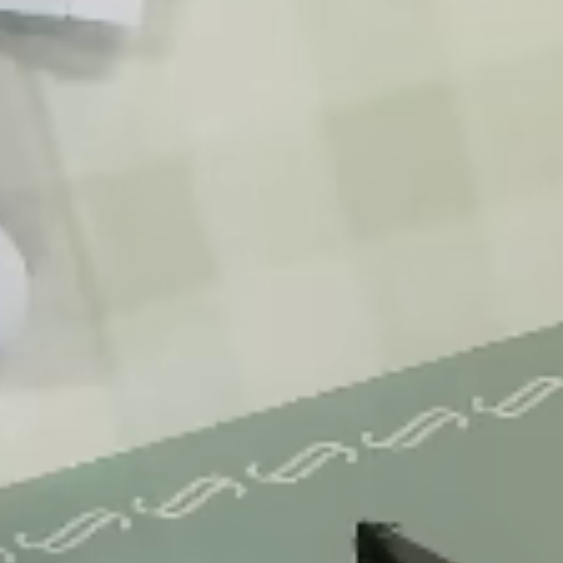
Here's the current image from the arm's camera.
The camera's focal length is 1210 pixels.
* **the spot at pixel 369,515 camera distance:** 36.0 centimeters.
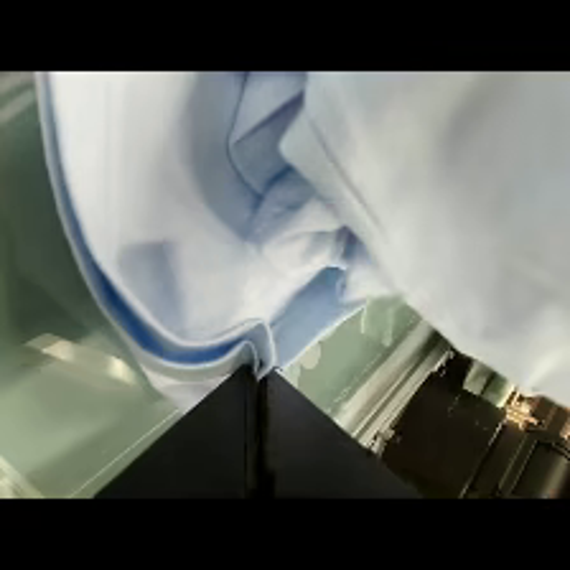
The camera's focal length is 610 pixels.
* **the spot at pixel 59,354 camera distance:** 14.6 centimeters.
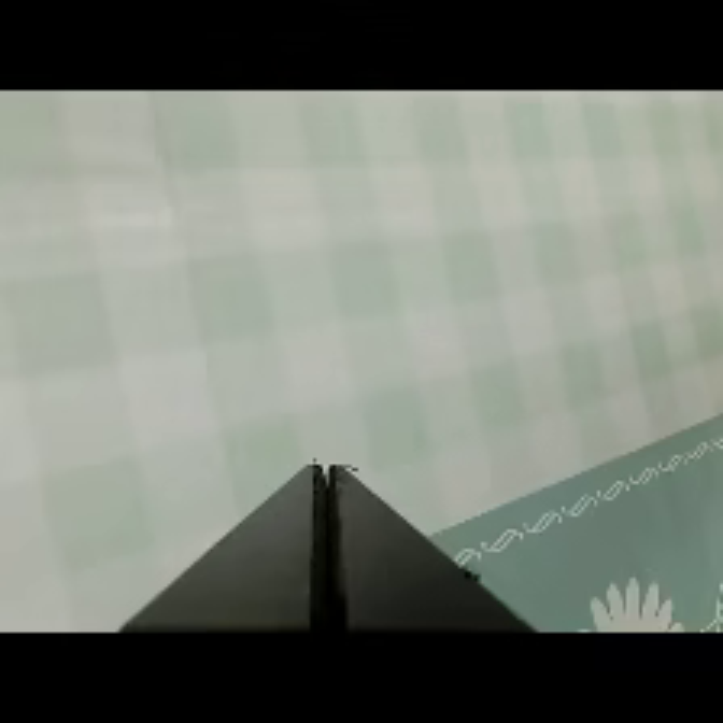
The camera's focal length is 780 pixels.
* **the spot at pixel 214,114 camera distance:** 36.6 centimeters.
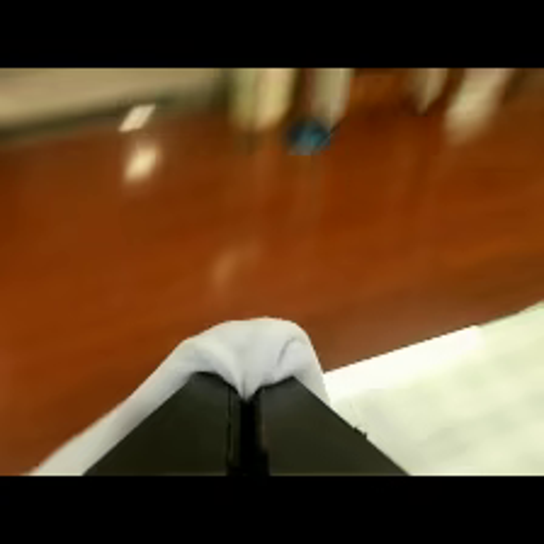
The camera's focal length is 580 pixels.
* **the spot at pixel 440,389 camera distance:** 86.1 centimeters.
